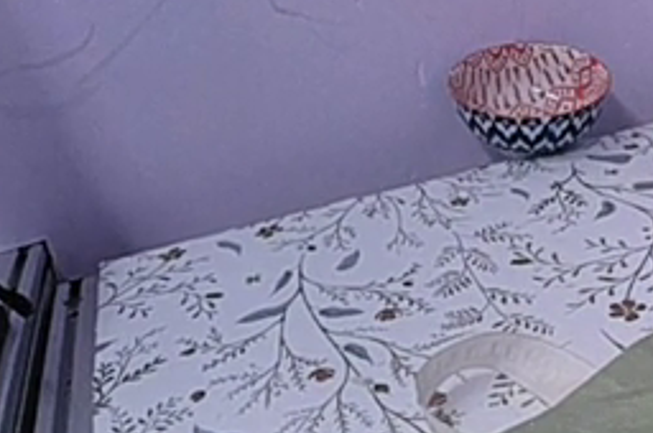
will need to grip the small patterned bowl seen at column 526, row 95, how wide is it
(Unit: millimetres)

103 millimetres

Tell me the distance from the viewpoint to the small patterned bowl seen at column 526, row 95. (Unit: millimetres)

619 millimetres

